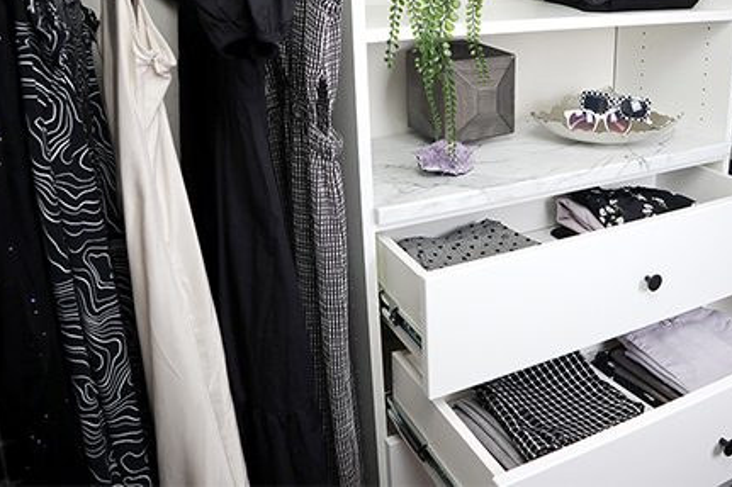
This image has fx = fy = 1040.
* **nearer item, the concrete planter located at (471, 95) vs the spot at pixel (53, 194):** spot at pixel (53, 194)
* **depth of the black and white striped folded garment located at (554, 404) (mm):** 1853
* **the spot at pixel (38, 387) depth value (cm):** 147
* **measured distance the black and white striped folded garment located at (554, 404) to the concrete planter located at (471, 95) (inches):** 25
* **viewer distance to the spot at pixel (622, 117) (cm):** 213
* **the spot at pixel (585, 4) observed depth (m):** 2.00
